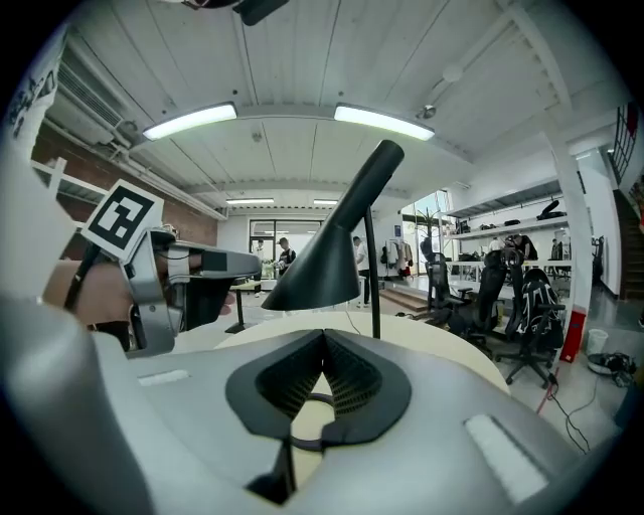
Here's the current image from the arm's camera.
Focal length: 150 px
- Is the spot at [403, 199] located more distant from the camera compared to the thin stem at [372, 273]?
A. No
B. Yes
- B
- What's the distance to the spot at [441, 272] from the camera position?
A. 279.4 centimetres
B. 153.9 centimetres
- B
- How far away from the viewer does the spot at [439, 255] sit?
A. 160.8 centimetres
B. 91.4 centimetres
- A
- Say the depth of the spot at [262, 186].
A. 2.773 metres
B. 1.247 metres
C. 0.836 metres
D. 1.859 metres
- A
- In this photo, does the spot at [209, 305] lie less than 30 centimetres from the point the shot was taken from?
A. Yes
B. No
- A
